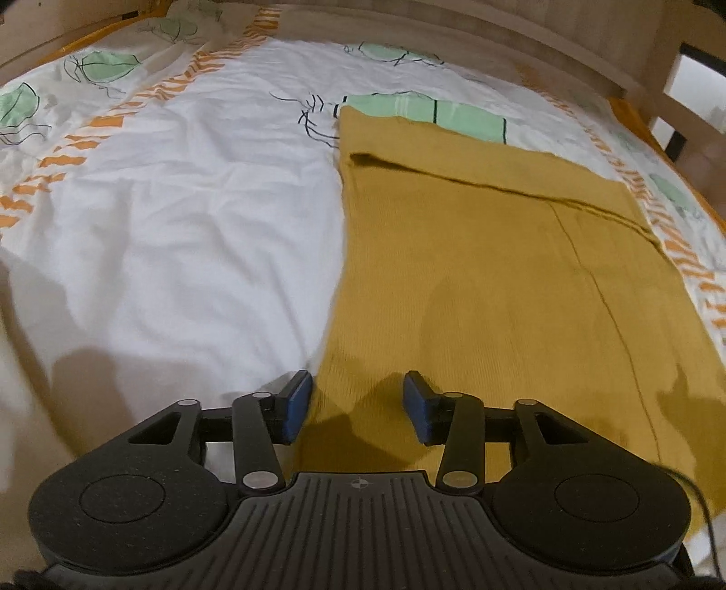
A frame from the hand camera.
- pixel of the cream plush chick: Can't see any cream plush chick
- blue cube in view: No
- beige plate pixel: Not in view
